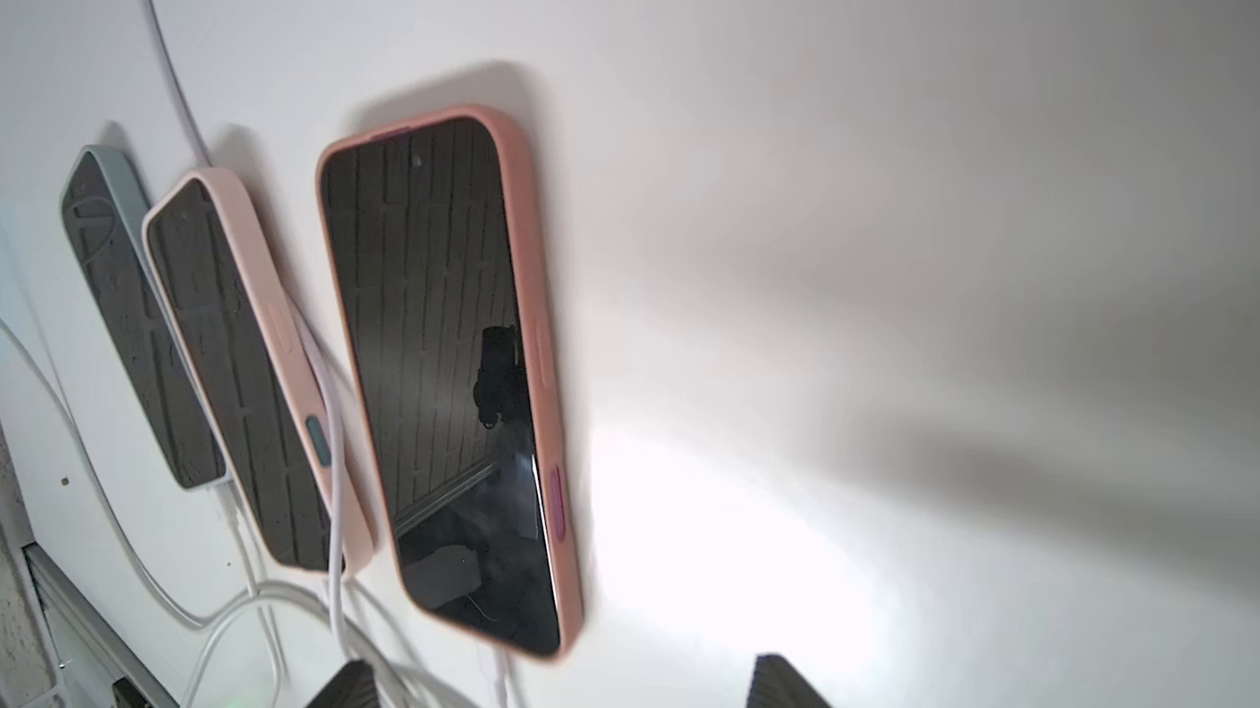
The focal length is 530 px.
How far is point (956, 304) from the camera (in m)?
0.094
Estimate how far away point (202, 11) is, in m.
0.184
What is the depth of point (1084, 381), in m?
0.088
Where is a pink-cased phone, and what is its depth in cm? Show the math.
Location: (443, 385)
Edges: (416, 119), (498, 644)
Span in the image = √((498 − 416)² + (644 − 119)²) = 531 px
Physical span ≈ 14.5 cm
Distance = focal length × physical span ÷ span in the image = 530 × 14.5 ÷ 531 = 14.5 cm
